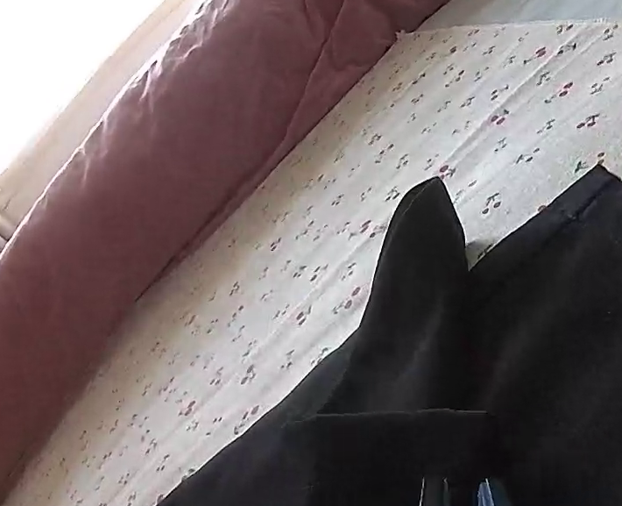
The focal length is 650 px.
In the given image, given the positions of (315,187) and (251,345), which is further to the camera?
(315,187)

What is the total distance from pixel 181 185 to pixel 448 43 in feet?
1.083

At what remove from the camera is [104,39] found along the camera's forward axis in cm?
241.8

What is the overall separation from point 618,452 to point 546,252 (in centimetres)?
8.9

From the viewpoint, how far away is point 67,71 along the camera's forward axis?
244.6 cm

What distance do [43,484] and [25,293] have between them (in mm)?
222

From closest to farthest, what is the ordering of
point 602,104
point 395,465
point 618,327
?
point 395,465 → point 618,327 → point 602,104

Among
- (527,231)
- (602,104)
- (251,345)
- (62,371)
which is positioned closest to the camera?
(527,231)

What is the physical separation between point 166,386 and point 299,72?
1.316 ft

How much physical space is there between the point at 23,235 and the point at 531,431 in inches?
28.03

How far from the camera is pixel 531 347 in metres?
0.184

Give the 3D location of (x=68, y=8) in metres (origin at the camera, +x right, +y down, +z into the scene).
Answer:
(-0.999, -0.971, 2.347)

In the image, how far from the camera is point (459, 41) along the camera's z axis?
0.526 metres

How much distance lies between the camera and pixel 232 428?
325 millimetres

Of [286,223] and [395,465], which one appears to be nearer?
[395,465]

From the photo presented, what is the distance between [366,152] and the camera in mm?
486

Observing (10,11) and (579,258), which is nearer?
(579,258)

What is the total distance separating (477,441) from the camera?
13.8cm

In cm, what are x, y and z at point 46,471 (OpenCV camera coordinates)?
(-28.8, 21.3, 62.0)

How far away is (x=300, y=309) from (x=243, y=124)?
39.7cm

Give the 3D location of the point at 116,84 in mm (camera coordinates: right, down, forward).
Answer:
(-793, -668, 2460)

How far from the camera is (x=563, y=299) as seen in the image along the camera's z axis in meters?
0.187

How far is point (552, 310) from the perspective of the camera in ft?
0.615
